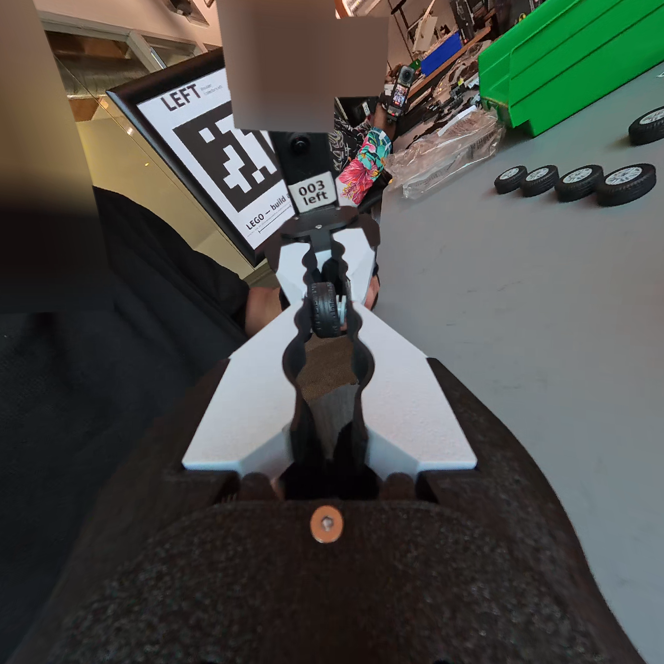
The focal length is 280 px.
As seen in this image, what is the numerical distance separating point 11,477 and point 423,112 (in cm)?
147.1

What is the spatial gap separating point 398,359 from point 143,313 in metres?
0.28

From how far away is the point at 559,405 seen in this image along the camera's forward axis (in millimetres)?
139

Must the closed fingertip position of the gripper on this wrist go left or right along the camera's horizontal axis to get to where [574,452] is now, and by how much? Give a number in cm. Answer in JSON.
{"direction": "right", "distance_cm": 10.8}

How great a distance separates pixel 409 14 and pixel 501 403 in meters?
7.37

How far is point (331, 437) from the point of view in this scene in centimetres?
42.7

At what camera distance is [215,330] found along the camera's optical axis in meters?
0.34

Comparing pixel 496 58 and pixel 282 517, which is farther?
pixel 496 58

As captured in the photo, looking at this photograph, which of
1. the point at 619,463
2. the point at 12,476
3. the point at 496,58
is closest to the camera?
the point at 619,463

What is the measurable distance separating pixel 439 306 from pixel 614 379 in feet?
0.42

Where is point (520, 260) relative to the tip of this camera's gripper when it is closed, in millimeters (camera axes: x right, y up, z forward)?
(153, 42, 71)

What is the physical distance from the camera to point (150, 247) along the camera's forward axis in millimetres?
352

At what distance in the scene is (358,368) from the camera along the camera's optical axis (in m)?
0.11

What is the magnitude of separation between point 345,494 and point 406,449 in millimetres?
135

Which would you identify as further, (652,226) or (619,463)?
(652,226)

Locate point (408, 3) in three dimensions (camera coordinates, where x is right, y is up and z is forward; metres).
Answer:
(1.314, 5.660, 4.802)

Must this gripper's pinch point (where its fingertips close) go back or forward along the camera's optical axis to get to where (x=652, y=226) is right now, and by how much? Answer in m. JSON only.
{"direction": "forward", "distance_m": 0.023}

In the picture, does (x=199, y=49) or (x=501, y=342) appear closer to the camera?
(x=501, y=342)

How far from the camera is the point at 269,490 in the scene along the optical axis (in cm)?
5.8

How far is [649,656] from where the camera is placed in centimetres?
8.1

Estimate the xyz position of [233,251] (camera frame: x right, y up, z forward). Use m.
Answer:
(-1.172, 0.961, 3.330)

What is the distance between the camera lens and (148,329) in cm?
27.4

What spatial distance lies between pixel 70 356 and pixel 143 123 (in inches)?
15.69

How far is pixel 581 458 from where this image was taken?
120 millimetres

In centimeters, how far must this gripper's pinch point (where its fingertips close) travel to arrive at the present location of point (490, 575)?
12.4

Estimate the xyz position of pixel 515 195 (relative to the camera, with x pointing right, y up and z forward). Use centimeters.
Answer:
(19.3, 14.3, 29.2)

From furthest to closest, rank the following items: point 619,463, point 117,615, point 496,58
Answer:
point 496,58 > point 619,463 > point 117,615
